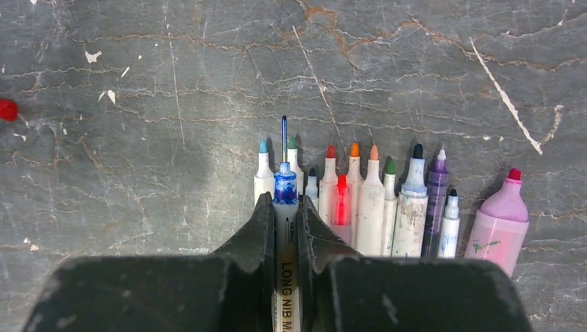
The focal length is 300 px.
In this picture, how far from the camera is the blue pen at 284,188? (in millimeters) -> about 123 mm
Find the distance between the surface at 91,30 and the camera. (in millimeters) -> about 174 mm
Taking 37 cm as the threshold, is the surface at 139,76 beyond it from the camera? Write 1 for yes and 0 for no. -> 0
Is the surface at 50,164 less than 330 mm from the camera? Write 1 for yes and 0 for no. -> 1
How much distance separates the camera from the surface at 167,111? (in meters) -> about 0.177 m
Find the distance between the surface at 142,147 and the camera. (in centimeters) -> about 18.4 cm
